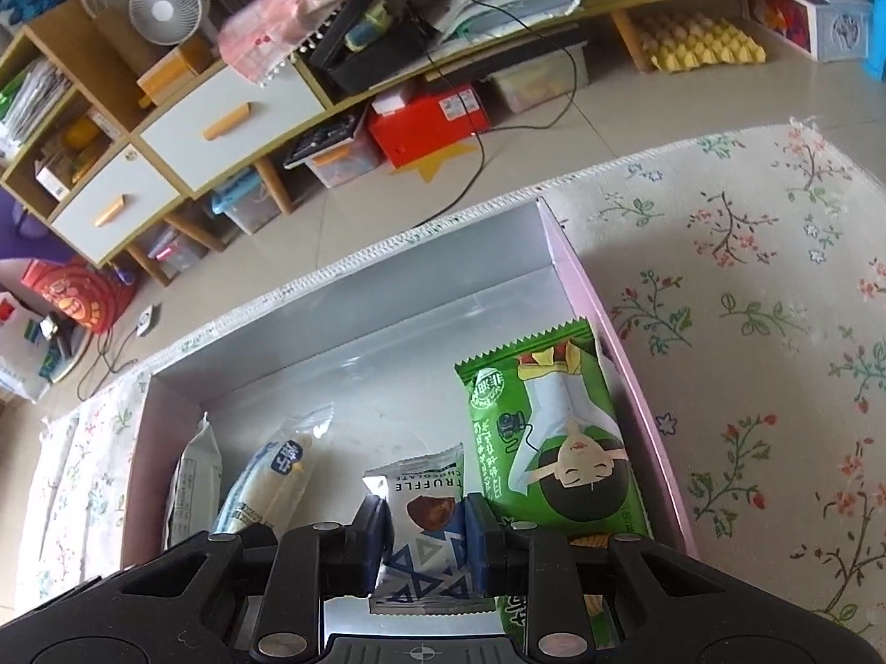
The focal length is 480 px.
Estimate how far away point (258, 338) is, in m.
0.235
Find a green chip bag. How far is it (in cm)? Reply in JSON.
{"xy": [552, 458], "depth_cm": 13.3}
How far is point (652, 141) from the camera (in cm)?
63.6
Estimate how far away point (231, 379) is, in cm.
25.6
